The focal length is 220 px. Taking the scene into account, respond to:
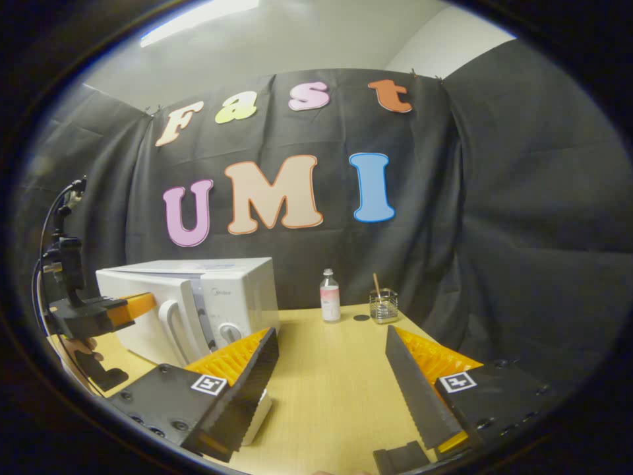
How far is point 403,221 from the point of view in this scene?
2.477 feet

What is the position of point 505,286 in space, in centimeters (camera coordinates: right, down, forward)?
(71.1, 20.8, 54.0)

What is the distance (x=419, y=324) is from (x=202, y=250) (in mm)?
987

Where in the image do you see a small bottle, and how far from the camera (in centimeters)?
(330, 295), 63.5 centimeters

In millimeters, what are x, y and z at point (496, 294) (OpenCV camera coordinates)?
(705, 253, 581)

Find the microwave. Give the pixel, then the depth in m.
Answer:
[198, 297], 0.316 m

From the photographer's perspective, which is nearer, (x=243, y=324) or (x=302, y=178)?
(x=243, y=324)

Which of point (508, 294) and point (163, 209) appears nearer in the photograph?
point (508, 294)

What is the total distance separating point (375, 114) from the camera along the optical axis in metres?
0.759

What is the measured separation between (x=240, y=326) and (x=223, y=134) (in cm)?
89.0

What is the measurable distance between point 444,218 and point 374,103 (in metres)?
0.669

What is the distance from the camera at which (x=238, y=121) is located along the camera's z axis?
786 mm

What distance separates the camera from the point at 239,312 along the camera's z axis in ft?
1.052

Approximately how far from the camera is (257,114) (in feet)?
2.567

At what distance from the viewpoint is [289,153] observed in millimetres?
761

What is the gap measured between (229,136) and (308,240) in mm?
628

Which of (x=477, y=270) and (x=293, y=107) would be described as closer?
(x=477, y=270)

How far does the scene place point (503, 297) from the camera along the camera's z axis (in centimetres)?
54.2

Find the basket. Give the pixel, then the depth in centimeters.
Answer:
(383, 305), 57.6 centimeters

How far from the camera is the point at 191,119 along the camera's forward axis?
2.651ft
